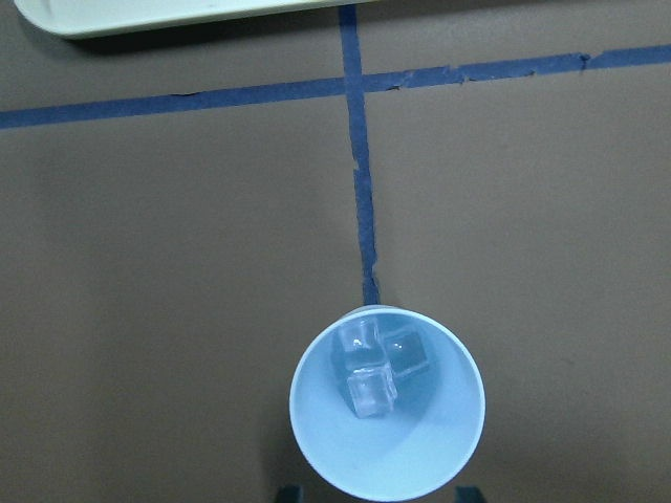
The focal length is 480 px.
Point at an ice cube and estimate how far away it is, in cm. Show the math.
Pixel: (371, 385)
Edge pixels: (367, 368), (378, 414)
Size in pixels = √((378 - 367)² + (414 - 368)²) = 47 px
Physical size ≈ 2.4 cm
Distance = focal length · physical size / size in pixels = 480 · 2.4 / 47 = 24.5 cm
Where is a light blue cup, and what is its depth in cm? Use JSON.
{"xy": [396, 456], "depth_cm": 22.0}
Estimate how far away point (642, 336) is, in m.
0.27
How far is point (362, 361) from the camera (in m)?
0.26
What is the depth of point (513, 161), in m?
0.27
